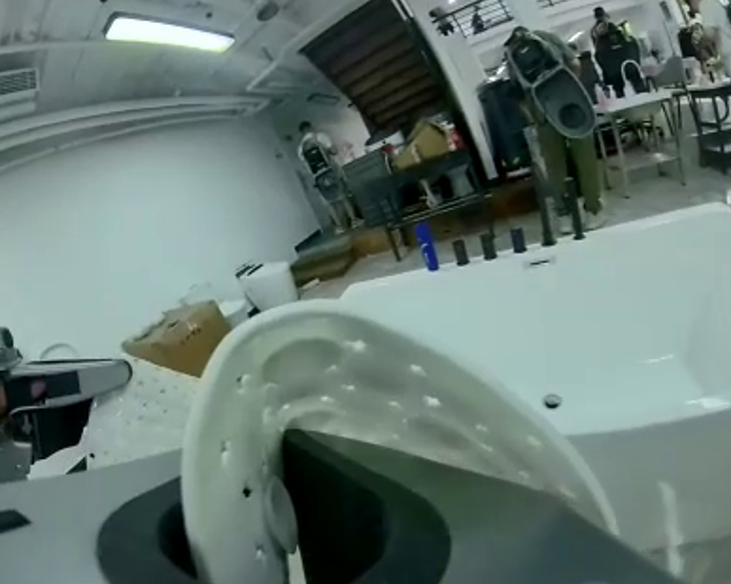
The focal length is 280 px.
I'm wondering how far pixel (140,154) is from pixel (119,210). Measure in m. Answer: approximately 0.76 metres
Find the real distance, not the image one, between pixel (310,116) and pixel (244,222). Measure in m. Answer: approximately 3.09 metres
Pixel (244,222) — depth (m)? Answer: approximately 3.48 metres
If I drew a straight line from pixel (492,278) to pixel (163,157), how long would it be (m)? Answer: approximately 3.37 metres
